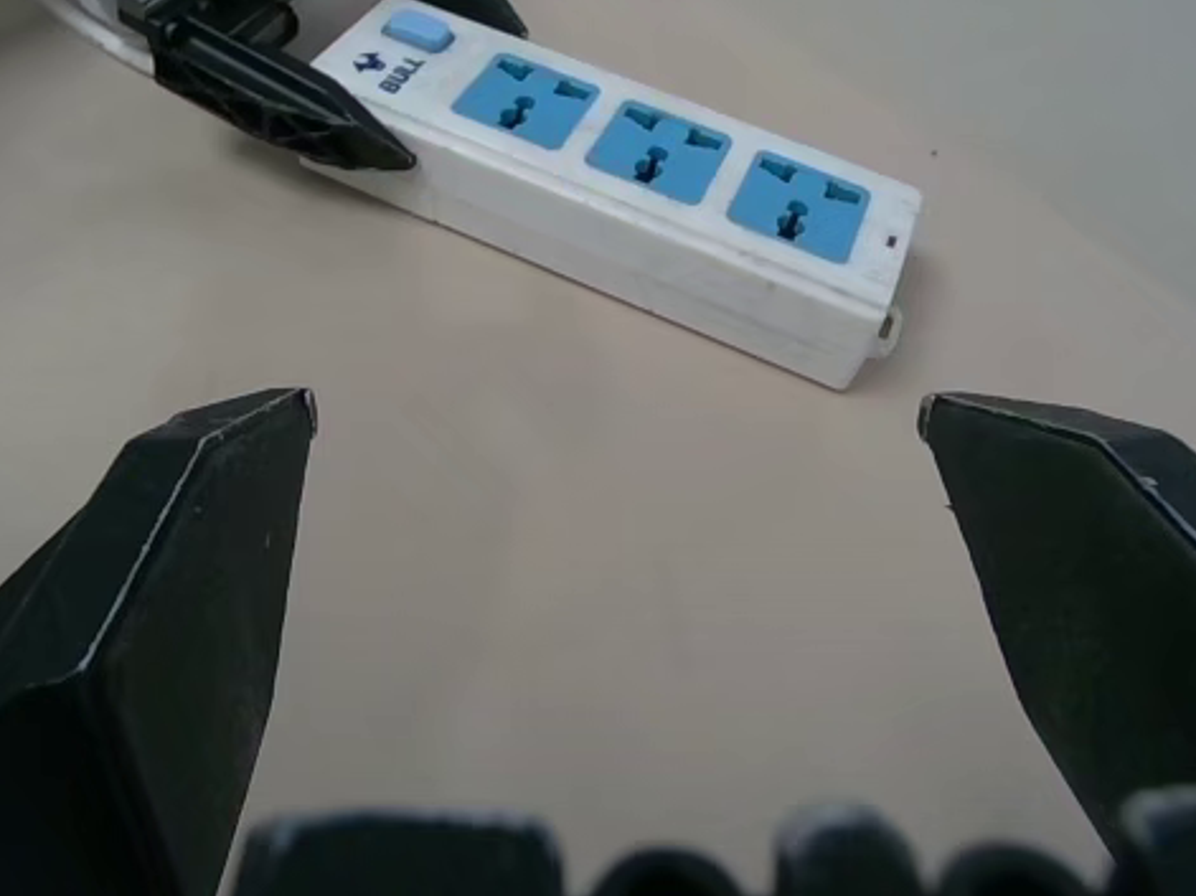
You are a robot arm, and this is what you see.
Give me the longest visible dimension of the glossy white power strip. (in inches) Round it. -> 7 inches
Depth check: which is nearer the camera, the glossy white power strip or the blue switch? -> the glossy white power strip
